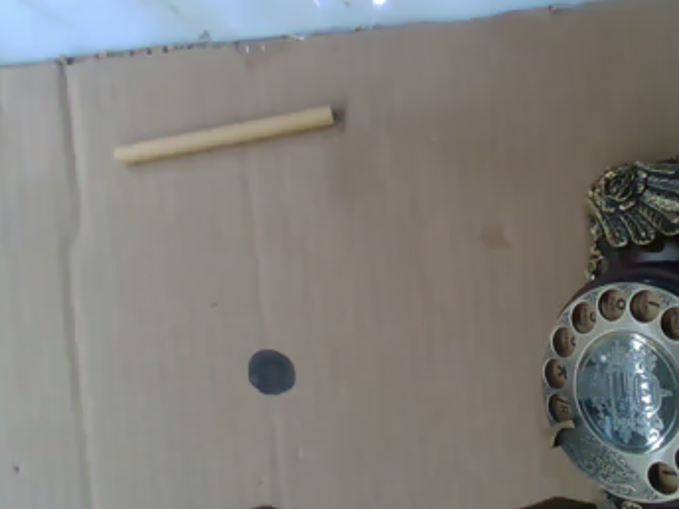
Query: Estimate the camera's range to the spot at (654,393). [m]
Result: It's about 0.312 metres away.
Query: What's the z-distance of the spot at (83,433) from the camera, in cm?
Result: 42.7 centimetres, roughly.
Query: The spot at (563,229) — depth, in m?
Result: Depth: 0.410 metres.
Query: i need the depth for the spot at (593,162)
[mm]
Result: Somewhere near 410 millimetres.
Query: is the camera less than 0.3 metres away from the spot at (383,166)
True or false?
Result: False.
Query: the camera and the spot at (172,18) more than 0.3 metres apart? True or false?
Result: True.
